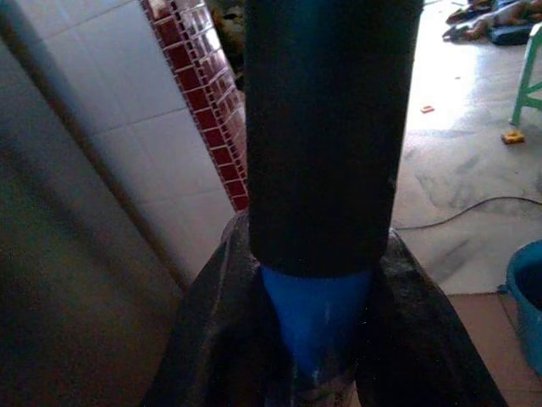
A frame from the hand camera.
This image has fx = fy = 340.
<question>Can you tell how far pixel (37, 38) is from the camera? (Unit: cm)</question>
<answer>about 77.1 cm</answer>
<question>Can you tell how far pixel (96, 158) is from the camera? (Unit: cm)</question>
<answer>about 93.6 cm</answer>
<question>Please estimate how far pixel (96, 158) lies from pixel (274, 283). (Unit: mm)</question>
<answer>about 1003 mm</answer>
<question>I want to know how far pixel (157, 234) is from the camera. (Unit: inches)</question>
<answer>about 41.4 in</answer>
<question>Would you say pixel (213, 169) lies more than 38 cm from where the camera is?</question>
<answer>yes</answer>
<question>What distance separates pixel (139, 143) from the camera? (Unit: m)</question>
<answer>about 0.884 m</answer>
